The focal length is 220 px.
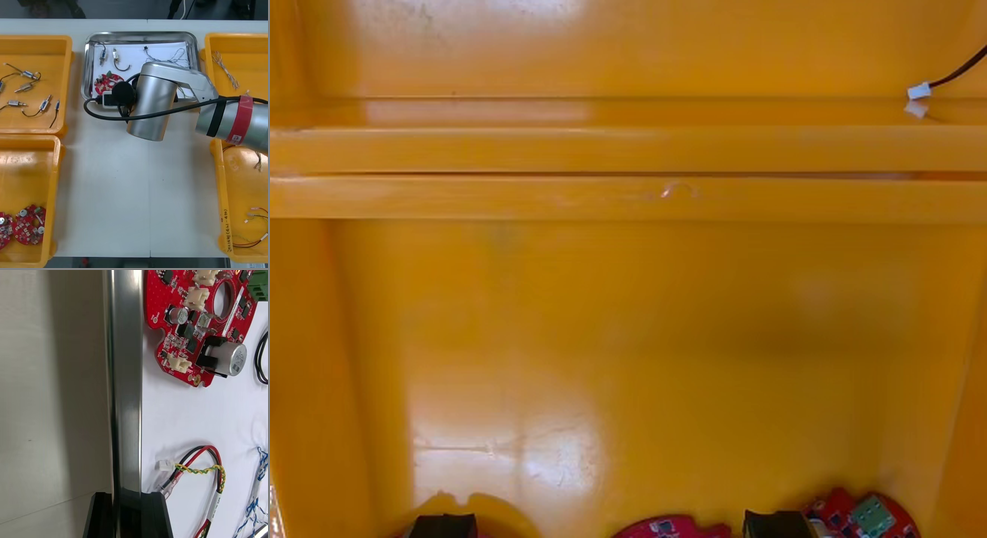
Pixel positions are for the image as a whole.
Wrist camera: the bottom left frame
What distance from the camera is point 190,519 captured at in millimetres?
202

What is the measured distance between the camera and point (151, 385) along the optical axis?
0.13 metres

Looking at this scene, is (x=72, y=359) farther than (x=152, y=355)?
No

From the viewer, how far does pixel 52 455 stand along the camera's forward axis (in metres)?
0.12

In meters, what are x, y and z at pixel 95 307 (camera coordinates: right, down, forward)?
(-0.018, -0.045, 0.100)

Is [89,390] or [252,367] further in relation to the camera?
[252,367]

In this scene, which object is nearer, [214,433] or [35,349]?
[35,349]

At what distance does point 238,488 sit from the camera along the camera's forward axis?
0.23m

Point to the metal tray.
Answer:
(125, 352)

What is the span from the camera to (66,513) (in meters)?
0.13

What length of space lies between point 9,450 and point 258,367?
179 mm

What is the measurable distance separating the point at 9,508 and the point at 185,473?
0.12 metres

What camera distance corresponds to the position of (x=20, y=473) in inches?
4.31

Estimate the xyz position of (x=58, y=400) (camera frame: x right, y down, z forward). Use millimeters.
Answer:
(-37, -2, 106)

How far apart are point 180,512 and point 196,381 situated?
12.0 centimetres

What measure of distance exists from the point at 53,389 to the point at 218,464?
0.499 ft

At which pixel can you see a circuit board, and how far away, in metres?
(195, 297), 0.104 metres

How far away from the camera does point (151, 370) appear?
12.7 cm

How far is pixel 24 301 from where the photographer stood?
0.09 m
